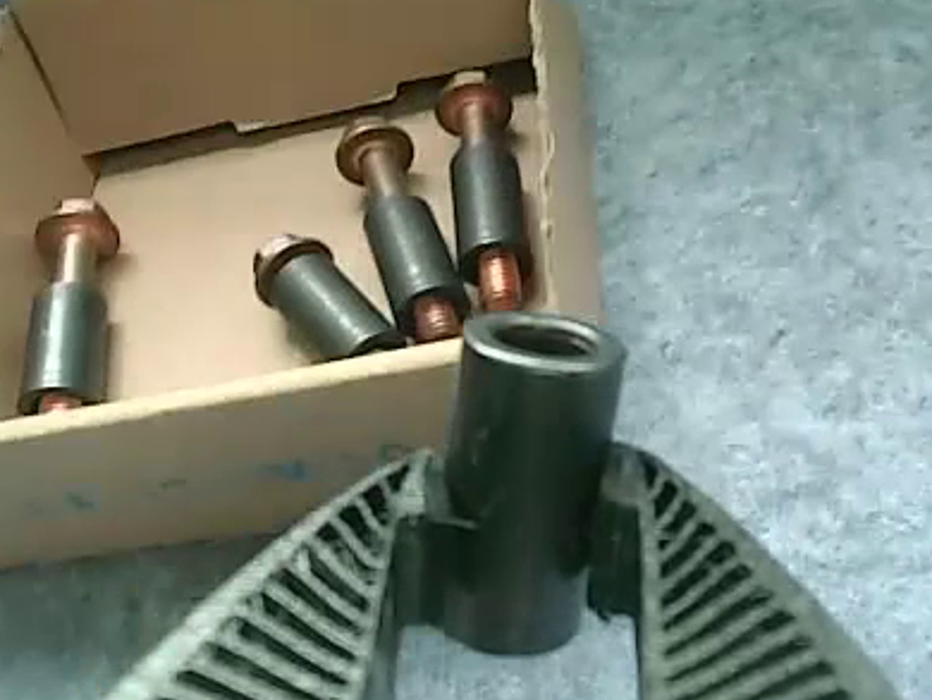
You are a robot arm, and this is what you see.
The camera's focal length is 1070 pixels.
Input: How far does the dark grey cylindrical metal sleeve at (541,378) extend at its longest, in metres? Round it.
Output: 0.04 m
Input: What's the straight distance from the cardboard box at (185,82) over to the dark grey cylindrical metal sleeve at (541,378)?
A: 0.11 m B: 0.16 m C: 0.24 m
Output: C: 0.24 m
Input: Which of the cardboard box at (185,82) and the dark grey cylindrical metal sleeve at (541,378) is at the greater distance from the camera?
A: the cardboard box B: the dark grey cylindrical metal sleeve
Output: A: the cardboard box
